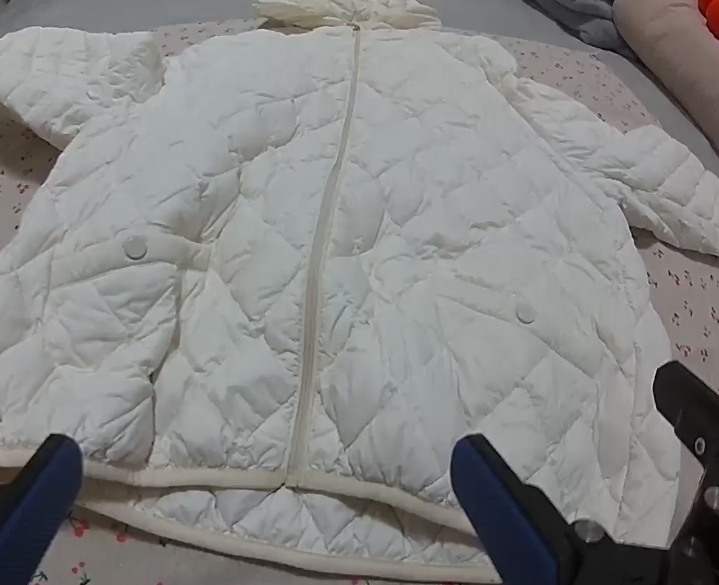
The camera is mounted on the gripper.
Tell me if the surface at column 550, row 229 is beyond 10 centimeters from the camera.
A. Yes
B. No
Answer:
A.
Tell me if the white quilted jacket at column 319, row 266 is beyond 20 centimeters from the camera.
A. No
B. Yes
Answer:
B.
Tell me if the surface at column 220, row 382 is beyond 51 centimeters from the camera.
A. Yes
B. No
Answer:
B.
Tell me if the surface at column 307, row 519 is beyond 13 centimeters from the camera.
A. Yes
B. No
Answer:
A.
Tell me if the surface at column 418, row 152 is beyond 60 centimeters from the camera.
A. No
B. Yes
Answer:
A.
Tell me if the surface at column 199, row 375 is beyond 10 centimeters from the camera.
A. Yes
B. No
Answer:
A.
